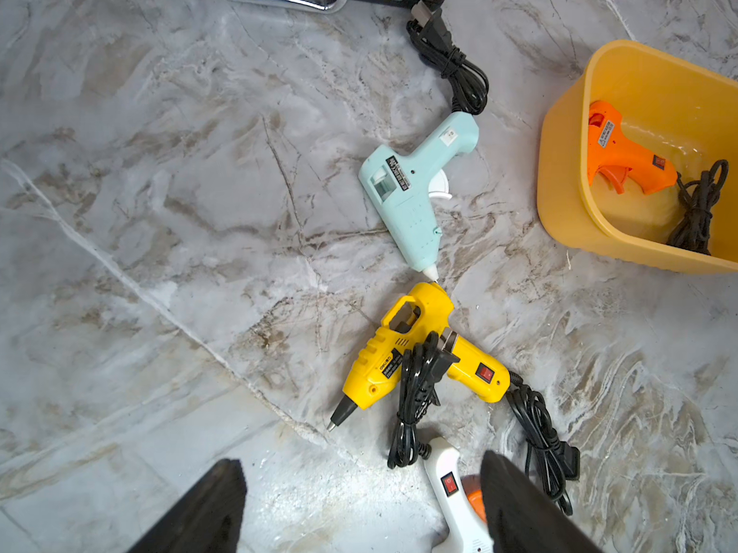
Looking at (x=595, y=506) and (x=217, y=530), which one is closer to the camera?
(x=217, y=530)

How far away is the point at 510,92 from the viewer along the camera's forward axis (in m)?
0.328

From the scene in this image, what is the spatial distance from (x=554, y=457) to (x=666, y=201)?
287mm

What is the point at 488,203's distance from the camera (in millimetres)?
306

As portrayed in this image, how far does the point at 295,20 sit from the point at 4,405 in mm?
346

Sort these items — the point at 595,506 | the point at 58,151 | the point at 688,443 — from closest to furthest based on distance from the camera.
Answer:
the point at 58,151 < the point at 595,506 < the point at 688,443

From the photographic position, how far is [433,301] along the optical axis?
0.250 m

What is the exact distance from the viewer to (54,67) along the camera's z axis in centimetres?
23.5

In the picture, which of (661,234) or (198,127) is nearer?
(198,127)

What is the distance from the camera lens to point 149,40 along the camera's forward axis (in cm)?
25.3

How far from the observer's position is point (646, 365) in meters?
0.326

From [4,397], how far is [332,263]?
0.770 feet

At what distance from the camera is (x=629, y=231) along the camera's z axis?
1.110 ft

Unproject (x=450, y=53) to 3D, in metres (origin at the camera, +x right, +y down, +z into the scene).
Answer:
(0.069, -0.180, 0.287)

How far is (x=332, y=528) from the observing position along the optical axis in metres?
0.238

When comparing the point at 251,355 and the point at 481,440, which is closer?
the point at 251,355

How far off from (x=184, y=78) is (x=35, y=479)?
28.6 cm

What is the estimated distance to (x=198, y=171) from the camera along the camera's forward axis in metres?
0.249

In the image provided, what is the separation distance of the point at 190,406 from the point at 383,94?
0.288 m

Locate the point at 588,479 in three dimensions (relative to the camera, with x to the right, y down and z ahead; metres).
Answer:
(0.205, 0.178, 0.295)

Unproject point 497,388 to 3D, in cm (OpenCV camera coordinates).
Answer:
(10.4, 8.7, 26.1)

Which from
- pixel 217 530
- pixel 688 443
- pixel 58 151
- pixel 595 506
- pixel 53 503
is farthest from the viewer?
pixel 688 443

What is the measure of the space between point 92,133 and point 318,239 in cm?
17.9
